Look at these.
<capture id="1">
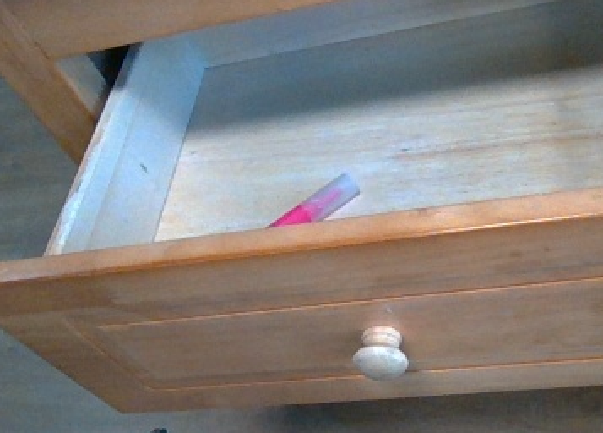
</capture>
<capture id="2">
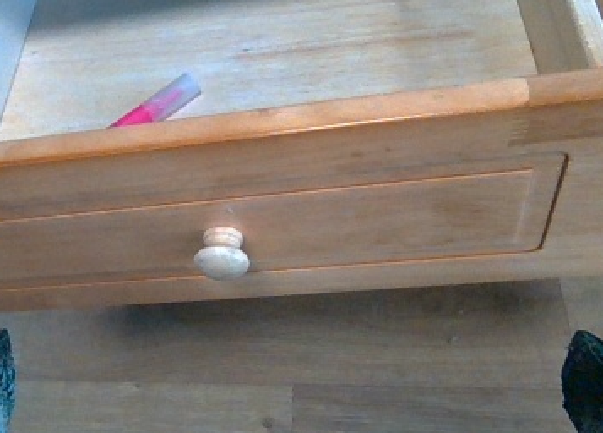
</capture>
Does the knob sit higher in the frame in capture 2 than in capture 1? yes
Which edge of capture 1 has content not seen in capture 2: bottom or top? top
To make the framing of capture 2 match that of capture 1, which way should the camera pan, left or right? left
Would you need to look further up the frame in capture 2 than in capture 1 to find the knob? yes
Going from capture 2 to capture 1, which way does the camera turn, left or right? left
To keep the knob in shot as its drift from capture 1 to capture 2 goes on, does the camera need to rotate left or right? left
